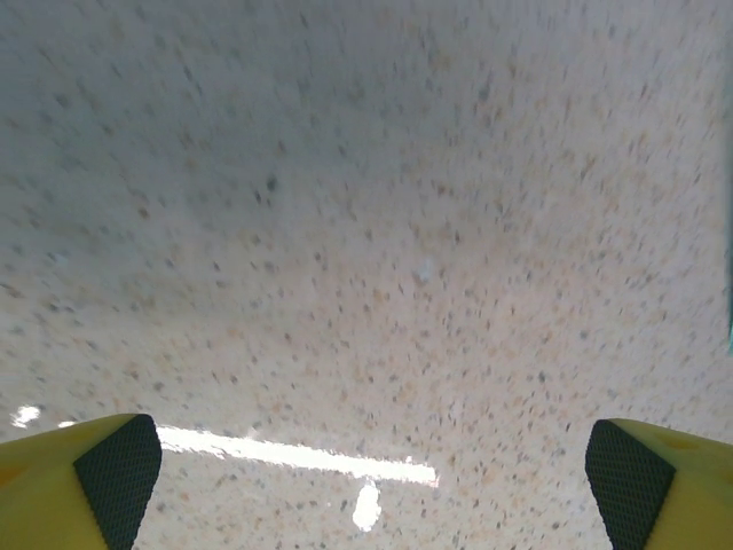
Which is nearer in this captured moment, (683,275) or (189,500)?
(189,500)

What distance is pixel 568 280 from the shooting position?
18.7 cm

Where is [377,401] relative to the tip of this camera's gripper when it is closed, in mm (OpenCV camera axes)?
(3, 14, 78)

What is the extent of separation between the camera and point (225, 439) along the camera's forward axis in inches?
6.18

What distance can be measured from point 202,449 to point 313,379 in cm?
4.5

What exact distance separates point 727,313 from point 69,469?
0.266m

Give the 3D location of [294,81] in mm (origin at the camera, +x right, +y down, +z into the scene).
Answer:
(-24, -64, 147)

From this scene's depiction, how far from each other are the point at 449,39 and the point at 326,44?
0.148ft

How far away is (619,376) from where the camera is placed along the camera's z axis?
202mm

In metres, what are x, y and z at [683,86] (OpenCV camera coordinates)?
(0.136, -0.081, 0.190)

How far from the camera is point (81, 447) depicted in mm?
74

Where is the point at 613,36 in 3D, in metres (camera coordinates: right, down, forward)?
(0.099, -0.096, 0.177)

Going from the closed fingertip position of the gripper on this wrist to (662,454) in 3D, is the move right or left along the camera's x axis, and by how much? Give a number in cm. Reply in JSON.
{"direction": "right", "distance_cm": 4.7}

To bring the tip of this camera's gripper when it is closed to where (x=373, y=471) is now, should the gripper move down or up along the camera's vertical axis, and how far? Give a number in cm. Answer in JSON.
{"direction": "down", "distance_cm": 4.3}

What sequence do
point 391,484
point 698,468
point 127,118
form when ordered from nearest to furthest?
point 698,468 < point 127,118 < point 391,484

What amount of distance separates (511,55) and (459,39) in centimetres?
2.2

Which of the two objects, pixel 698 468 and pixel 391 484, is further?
pixel 391 484

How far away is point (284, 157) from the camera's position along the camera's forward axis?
15.0cm

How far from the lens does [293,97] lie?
0.148 meters

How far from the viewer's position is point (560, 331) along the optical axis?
0.190m

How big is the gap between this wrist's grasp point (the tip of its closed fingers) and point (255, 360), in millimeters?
75

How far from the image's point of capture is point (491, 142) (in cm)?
16.9

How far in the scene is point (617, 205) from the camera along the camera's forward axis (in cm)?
18.9

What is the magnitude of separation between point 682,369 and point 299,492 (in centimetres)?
18.6

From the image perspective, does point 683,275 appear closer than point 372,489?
No

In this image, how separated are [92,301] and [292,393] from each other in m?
0.072

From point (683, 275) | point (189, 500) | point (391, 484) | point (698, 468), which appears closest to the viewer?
point (698, 468)
